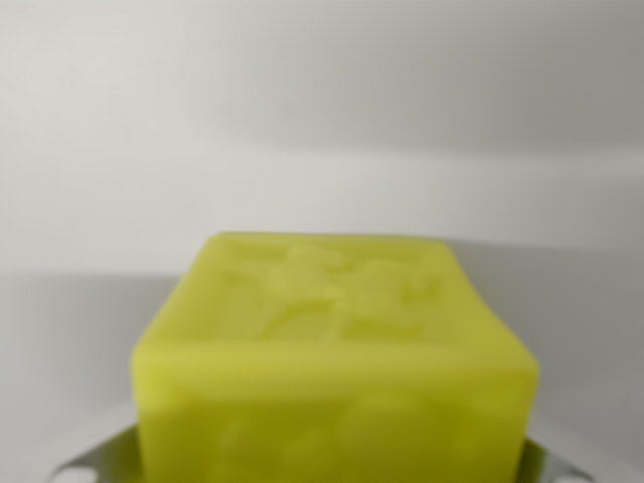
Input: How far would I have to move to get from the surface at column 569, row 83 to the surface at column 537, row 68 in a straight line?
Output: About 0.7 cm apart.
Input: Report the point-to-point distance between the surface at column 347, row 72 and the surface at column 559, row 291.
Output: Best guess: 6.6 cm.
Input: For this image, determine the depth of the surface at column 569, row 83.
Output: Somewhere near 10.2 cm.
Input: In this picture, how far from the camera is the surface at column 586, row 179?
Output: Roughly 10.7 cm.
Input: Tell me the distance between the camera and the surface at column 347, row 72.
Output: Roughly 10.2 cm.
Input: What is the Euclidean distance between the surface at column 285, row 151 and the surface at column 586, row 179?
Output: That's roughly 6.3 cm.
